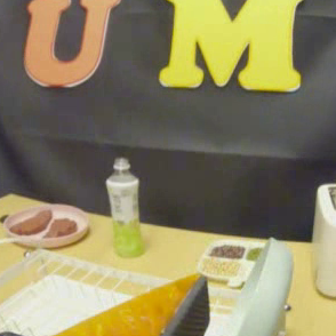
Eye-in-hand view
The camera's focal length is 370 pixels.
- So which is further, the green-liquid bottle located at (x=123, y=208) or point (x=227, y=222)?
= point (x=227, y=222)
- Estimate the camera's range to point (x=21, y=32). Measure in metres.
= 0.992
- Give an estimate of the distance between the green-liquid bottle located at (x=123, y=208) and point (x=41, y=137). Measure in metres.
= 0.475
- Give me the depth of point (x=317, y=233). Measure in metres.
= 0.611
